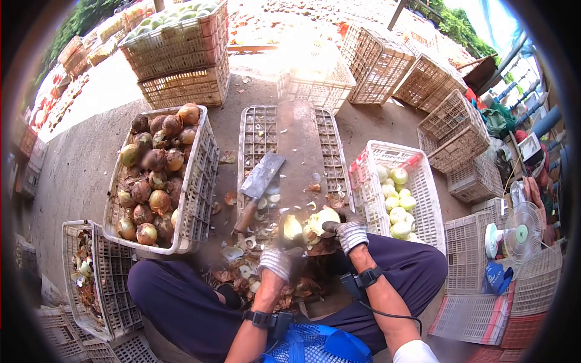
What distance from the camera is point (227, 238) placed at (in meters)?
0.712

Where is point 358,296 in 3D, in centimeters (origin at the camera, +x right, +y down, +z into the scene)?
(16.5, 24.8, 37.0)

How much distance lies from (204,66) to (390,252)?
41.44 inches

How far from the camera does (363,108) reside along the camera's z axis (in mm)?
1097

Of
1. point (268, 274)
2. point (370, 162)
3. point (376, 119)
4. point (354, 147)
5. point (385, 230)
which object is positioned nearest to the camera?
point (268, 274)

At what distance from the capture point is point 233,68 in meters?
1.040

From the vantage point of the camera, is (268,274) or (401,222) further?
(401,222)

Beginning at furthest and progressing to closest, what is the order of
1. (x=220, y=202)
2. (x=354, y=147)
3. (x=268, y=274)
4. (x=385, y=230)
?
(x=354, y=147)
(x=220, y=202)
(x=385, y=230)
(x=268, y=274)

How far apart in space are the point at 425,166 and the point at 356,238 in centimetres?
61.3

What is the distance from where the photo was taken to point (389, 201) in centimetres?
73.2

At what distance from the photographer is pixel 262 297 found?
337 millimetres

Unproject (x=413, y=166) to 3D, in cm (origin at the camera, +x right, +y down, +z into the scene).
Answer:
(60.9, -12.5, 76.4)

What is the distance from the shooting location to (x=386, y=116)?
3.687 feet

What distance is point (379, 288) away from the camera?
329 mm

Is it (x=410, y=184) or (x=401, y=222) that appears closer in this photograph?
(x=401, y=222)

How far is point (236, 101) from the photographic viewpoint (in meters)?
0.966

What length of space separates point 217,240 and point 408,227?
795mm

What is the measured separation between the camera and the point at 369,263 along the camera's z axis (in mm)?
359

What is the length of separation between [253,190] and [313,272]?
43.5 centimetres

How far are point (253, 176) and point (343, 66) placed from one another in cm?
80.8

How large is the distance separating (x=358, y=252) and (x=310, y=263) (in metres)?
0.373

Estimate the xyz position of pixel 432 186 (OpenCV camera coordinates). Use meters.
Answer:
(0.637, -0.021, 0.650)

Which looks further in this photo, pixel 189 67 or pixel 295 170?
pixel 189 67
